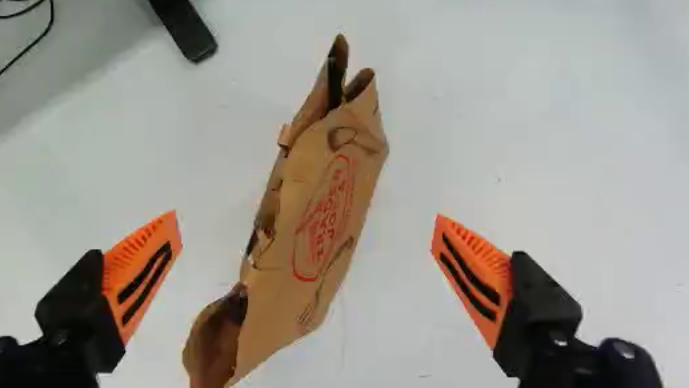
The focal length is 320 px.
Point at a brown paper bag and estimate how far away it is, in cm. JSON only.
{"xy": [309, 222], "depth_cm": 39.2}
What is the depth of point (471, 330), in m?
0.61
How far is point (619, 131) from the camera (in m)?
0.64
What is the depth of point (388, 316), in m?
0.61
